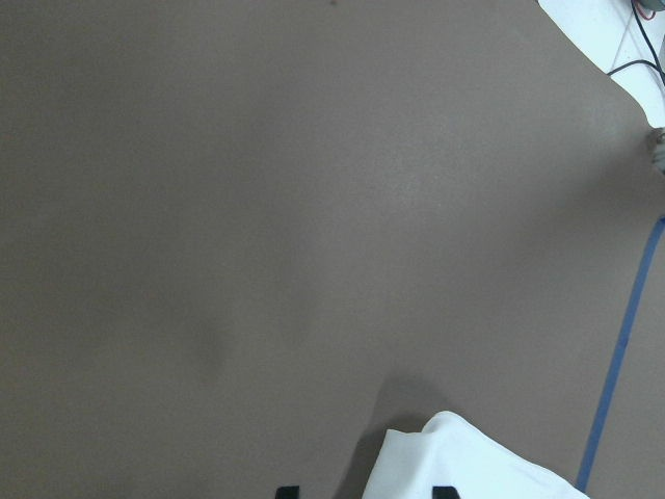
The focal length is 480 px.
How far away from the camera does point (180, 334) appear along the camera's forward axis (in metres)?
0.199

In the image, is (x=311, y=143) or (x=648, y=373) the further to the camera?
(x=648, y=373)

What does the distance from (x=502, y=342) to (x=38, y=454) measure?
0.750 feet

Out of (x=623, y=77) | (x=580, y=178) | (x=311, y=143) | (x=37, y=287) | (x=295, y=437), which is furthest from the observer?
(x=623, y=77)

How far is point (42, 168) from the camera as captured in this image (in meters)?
0.184

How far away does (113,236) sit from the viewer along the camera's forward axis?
0.632ft

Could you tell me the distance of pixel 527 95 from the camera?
12.18 inches

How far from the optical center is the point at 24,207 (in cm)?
18.0

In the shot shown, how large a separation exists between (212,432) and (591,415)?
9.32 inches

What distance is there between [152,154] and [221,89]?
0.045 metres

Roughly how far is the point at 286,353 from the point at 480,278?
0.403 ft

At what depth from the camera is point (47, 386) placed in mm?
176

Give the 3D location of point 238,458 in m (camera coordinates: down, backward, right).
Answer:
(0.087, -0.204, -0.040)

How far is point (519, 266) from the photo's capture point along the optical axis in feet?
0.947

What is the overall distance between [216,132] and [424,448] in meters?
0.171

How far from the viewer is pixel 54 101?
0.189 metres

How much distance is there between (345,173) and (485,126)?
104 millimetres

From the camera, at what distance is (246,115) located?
0.224m

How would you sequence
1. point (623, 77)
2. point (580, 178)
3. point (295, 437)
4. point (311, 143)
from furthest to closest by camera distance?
point (623, 77) → point (580, 178) → point (311, 143) → point (295, 437)

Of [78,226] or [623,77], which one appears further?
[623,77]

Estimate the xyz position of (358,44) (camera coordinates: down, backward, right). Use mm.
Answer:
(-110, -256, 14)

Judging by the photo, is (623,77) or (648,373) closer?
(648,373)

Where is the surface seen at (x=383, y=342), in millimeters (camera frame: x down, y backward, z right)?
(45, -242, 25)
